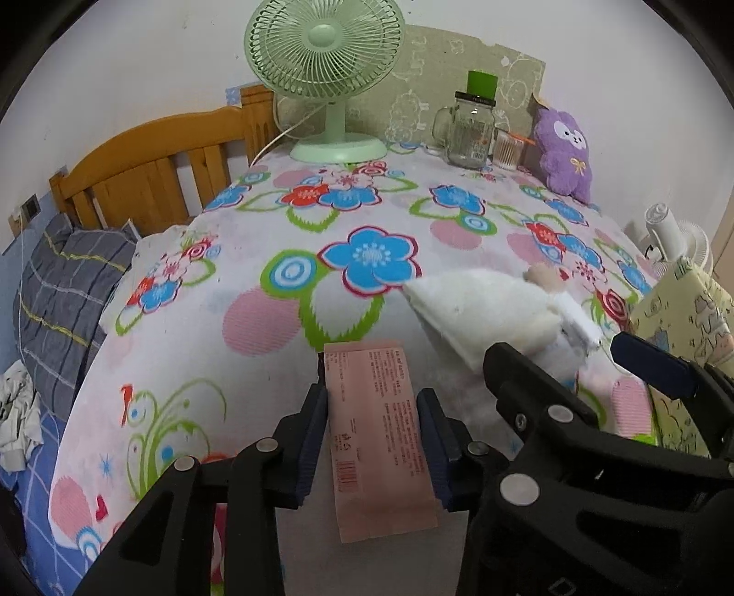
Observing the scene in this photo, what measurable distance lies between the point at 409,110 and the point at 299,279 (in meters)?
0.497

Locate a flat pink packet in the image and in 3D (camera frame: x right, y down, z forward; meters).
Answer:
(380, 436), at (0.004, 0.047, 0.108)

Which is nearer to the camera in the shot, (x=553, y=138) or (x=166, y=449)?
(x=166, y=449)

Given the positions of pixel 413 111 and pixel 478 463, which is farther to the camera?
pixel 413 111

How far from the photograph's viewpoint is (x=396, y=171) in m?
0.378

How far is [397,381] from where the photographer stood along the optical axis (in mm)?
125

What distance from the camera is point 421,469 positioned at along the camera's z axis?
10.1cm

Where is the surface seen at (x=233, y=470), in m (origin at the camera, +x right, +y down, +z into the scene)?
(-0.037, 0.041, 0.063)

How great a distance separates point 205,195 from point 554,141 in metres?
0.805

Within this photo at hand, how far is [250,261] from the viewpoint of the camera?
8.74 inches

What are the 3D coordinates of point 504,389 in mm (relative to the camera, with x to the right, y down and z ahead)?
(41, 21, 77)

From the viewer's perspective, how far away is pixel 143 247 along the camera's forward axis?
0.427 meters

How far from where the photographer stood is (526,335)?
5.29 inches

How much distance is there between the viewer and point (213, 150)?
48.7 cm

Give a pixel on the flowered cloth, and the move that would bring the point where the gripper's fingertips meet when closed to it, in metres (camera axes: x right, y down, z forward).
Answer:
(275, 321), offset (-0.063, -0.034, 0.051)

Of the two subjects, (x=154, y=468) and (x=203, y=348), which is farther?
(x=203, y=348)

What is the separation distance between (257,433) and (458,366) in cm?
12.1

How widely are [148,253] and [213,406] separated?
454 millimetres

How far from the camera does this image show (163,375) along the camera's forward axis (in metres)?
0.145
